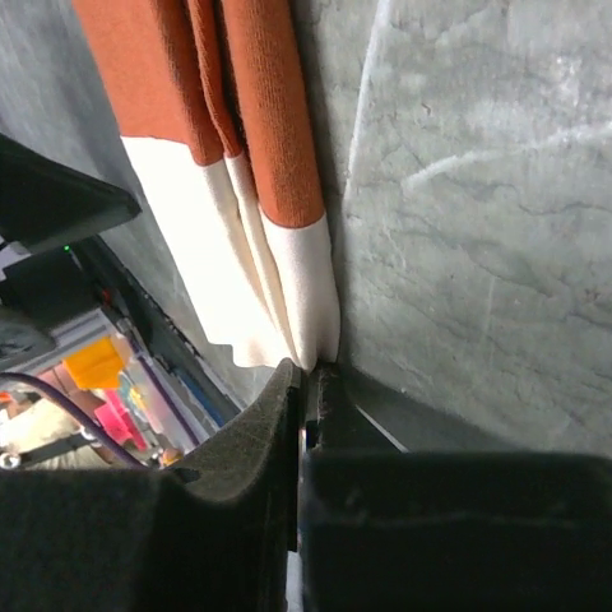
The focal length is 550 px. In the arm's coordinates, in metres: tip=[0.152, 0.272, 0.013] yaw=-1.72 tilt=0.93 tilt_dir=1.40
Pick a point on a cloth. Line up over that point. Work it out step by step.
Cloth: pixel (196, 58)
Going straight down, the gripper lands at: (328, 364)
Error right in the picture ≈ -0.025 m
Error up in the picture ≈ 0.078 m
Picture right, in the arm's axes = (cos(yaw), sin(yaw)) = (cos(-1.72), sin(-1.72)) = (-0.149, -0.989)
Picture up, in the arm's axes = (-sin(yaw), cos(yaw)) = (0.989, -0.149)
Move = error right * picture right + error up * picture up = -0.025 * (-0.149, -0.989) + 0.078 * (0.989, -0.149) = (0.081, 0.013) m
Goal = tip + move = (0.152, 0.272) + (0.081, 0.013) = (0.233, 0.285) m
Distance to move = sqrt(0.081^2 + 0.013^2) = 0.082 m
Lined up before moving (within 0.02 m)? 0.082 >= 0.02, so no
